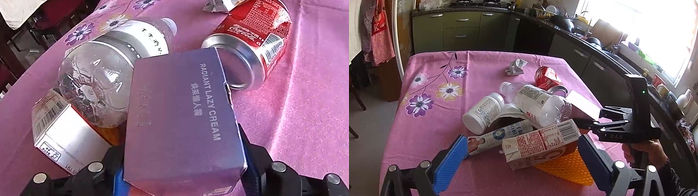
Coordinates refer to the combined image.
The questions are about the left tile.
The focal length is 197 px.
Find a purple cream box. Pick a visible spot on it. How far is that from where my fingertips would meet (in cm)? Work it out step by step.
Where the fingertips would meet: pixel (185, 135), depth ≈ 12.9 cm
Purple cream box: pixel (182, 126), depth ≈ 8.5 cm
Forward = object depth - fingertip depth = 8.5 - 12.9 = -4.4 cm
Right of the fingertips ≈ -0.2 cm
Down from the fingertips ≈ -1.7 cm
Total distance = √(forward² + right² + down²) = √((-4.4)² + (-0.2)² + (-1.7)²) = 4.7 cm
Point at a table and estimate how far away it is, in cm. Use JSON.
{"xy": [329, 94], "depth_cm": 16.2}
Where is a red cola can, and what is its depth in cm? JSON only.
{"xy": [253, 37], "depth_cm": 15.2}
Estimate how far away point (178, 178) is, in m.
0.073
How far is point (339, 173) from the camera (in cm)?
11.1
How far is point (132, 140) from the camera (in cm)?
8.5
